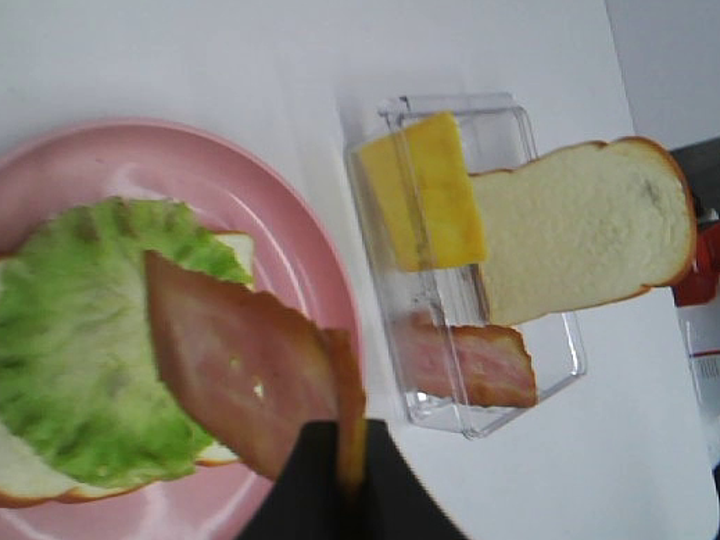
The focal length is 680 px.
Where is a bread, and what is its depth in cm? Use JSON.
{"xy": [591, 225], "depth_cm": 42.5}
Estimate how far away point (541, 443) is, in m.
0.51
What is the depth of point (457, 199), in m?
0.35
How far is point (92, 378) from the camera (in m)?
0.26
